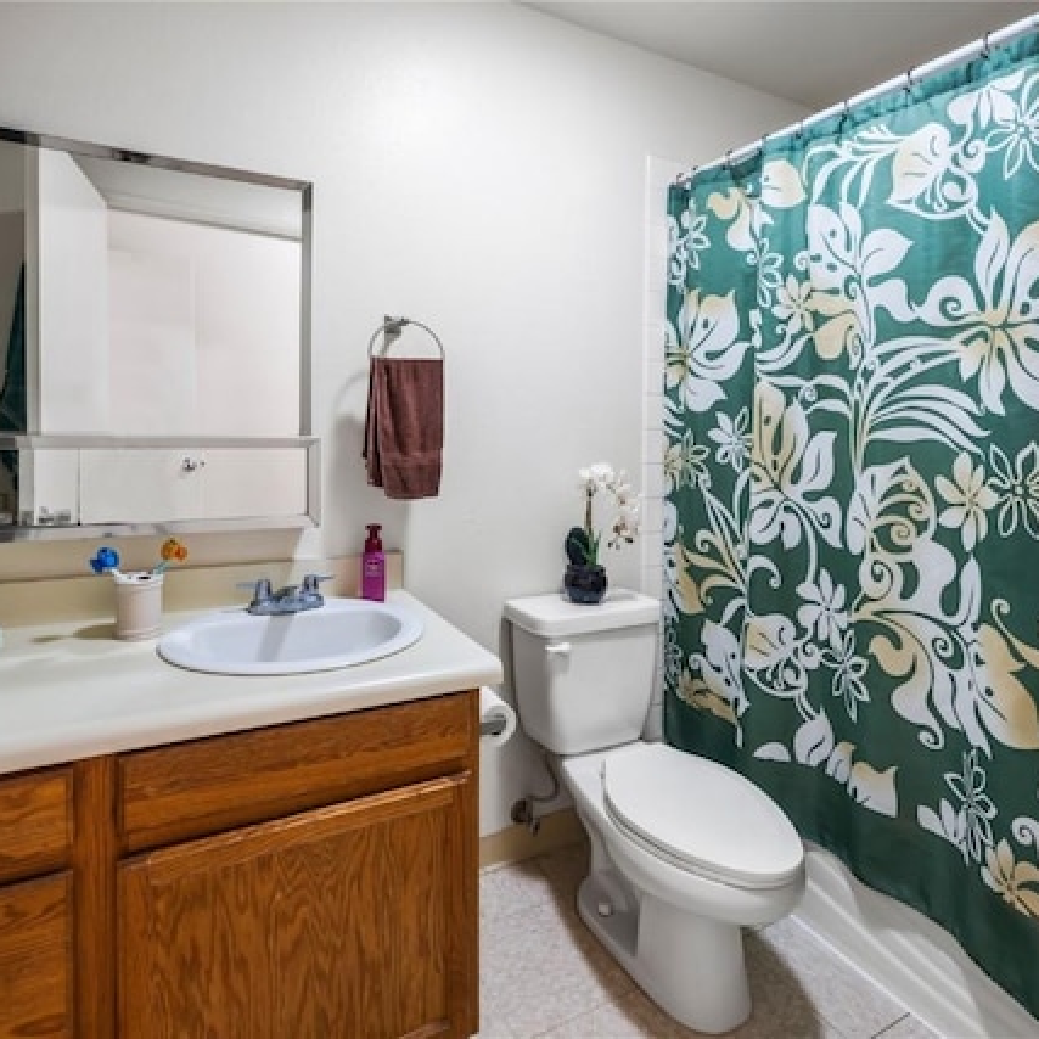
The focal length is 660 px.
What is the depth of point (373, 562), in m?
1.553
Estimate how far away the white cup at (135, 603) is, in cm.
127.6
